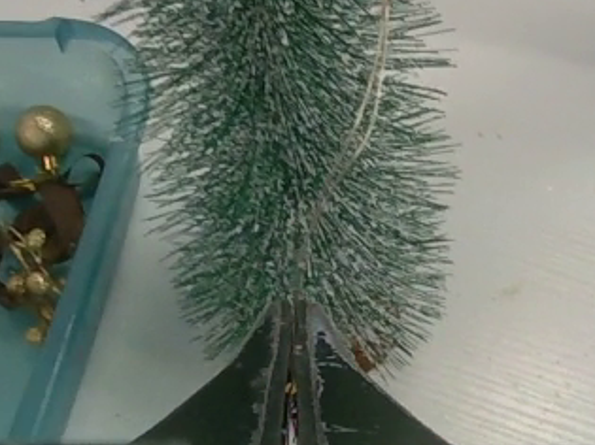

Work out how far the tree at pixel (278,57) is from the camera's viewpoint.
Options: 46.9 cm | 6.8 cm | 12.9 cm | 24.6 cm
24.6 cm
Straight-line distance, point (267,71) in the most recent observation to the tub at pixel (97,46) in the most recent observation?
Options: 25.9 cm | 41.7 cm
25.9 cm
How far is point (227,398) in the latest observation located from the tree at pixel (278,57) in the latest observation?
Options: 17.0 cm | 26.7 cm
17.0 cm
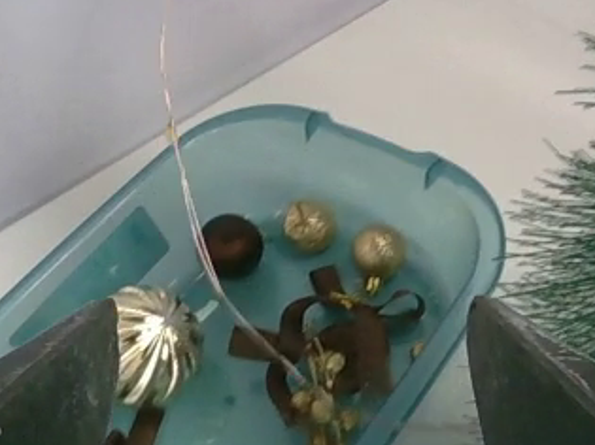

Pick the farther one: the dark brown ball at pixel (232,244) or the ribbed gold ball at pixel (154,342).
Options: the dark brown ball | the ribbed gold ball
the dark brown ball
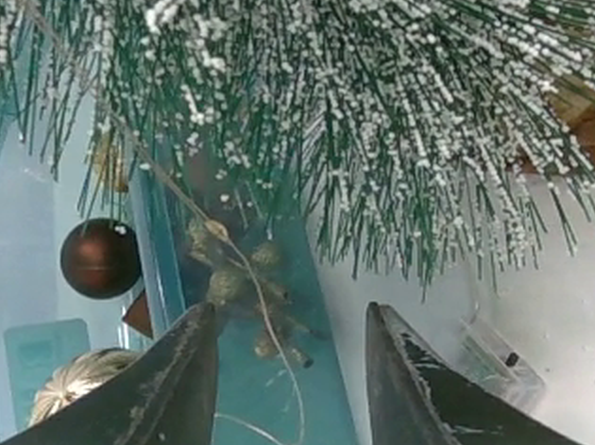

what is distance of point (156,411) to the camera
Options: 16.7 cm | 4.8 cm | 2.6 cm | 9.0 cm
9.0 cm
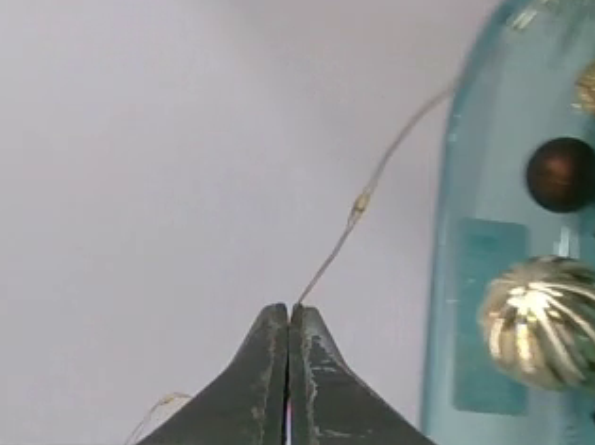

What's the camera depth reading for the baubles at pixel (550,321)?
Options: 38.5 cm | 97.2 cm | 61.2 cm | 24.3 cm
38.5 cm
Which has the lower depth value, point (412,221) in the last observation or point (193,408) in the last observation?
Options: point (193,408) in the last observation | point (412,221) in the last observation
point (193,408) in the last observation
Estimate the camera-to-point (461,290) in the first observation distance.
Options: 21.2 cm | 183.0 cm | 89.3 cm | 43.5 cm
43.5 cm
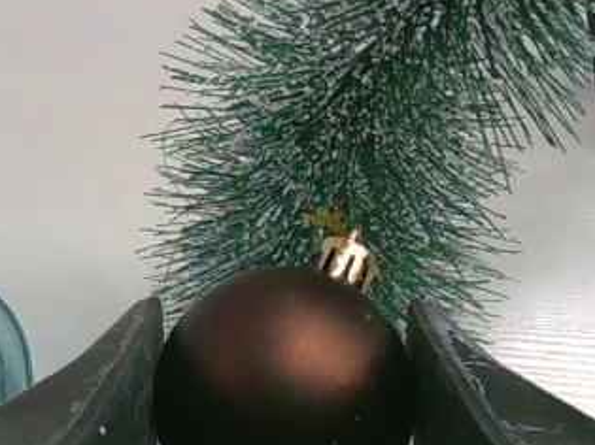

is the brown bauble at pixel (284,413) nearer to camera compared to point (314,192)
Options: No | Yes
Yes
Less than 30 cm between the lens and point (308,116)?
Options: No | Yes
Yes
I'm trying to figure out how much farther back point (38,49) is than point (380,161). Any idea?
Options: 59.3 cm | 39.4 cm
39.4 cm
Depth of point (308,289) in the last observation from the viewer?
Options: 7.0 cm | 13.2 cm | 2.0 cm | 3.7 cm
13.2 cm
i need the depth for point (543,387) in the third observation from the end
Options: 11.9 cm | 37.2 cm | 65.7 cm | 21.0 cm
21.0 cm
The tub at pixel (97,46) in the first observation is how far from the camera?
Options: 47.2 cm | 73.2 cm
47.2 cm
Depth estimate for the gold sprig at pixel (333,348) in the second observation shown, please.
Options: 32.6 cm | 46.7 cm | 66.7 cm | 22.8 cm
46.7 cm
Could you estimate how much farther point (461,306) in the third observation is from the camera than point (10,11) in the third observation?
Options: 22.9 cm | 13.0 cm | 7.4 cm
13.0 cm
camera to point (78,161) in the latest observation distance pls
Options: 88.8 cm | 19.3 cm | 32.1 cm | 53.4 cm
53.4 cm
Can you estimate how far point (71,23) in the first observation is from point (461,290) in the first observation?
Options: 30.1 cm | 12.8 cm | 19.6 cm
30.1 cm
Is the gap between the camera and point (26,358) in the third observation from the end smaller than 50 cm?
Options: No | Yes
Yes
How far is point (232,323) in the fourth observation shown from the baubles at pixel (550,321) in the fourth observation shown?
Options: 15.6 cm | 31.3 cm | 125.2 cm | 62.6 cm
31.3 cm
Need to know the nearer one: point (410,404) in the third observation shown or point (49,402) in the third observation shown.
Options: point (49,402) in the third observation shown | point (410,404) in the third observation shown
point (410,404) in the third observation shown
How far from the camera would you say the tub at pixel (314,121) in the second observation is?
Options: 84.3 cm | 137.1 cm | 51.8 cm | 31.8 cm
51.8 cm
